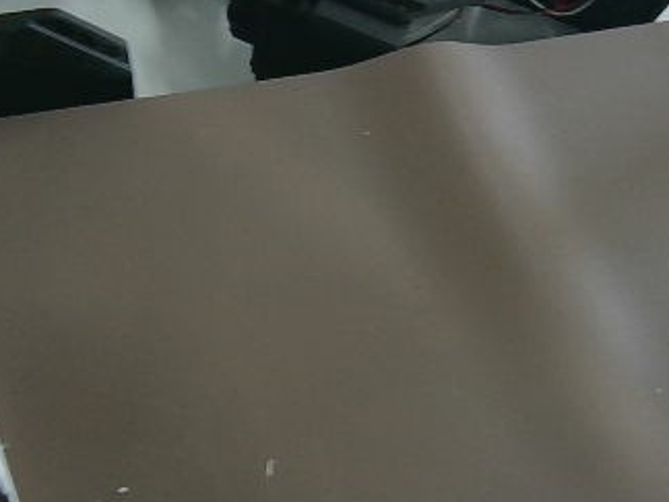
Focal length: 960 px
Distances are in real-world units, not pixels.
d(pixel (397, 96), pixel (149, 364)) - 222 millimetres.
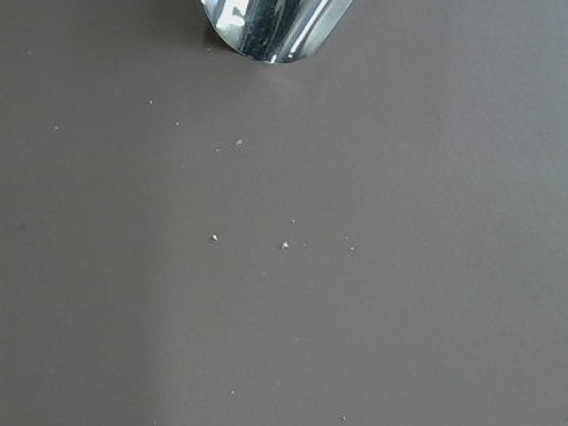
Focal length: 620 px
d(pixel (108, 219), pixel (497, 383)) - 240 millimetres.
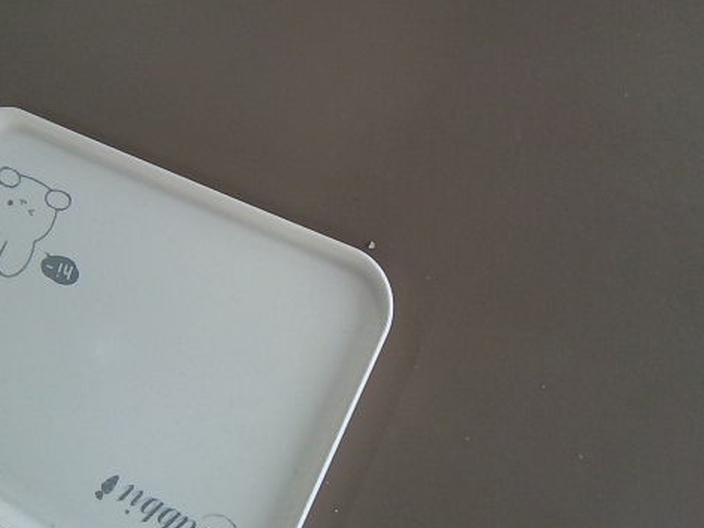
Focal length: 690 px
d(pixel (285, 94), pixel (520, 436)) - 234 millimetres.
